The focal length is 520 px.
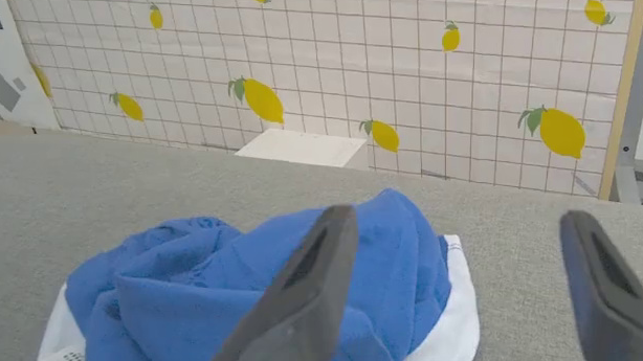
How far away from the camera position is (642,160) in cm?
96.8

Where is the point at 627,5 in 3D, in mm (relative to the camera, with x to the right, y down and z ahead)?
(461, -268, 706)

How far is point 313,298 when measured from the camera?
8.8 centimetres

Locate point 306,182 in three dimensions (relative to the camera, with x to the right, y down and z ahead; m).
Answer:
(-0.011, 0.002, 0.469)

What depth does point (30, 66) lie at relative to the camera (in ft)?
4.399

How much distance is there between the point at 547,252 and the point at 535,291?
0.045m

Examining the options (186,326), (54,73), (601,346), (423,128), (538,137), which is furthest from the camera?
(54,73)

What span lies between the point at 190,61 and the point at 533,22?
2.277ft

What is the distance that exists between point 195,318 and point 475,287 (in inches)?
6.75

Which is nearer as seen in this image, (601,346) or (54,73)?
(601,346)

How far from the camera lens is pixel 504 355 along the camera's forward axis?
26.6 cm

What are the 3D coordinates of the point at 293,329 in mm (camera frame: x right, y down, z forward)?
(-4, 23, 83)

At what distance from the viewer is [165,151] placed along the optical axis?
0.567 meters

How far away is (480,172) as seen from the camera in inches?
37.40

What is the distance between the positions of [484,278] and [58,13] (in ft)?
3.885

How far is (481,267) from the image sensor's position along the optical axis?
0.332m

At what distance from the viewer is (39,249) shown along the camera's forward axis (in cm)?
41.5

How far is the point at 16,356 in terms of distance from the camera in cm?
32.4

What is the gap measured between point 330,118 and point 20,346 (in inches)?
30.72

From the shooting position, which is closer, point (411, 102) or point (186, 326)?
point (186, 326)

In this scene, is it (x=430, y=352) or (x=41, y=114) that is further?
(x=41, y=114)

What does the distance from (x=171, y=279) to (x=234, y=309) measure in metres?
0.046

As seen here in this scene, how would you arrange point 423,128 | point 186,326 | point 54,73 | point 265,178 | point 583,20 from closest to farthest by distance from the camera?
point 186,326
point 265,178
point 583,20
point 423,128
point 54,73
